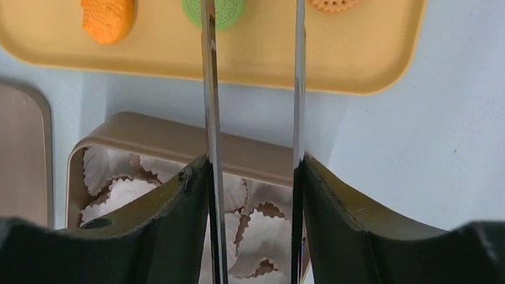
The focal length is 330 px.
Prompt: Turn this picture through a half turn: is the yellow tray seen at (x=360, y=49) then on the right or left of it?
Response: left

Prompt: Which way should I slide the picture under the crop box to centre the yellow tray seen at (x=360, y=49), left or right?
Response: left

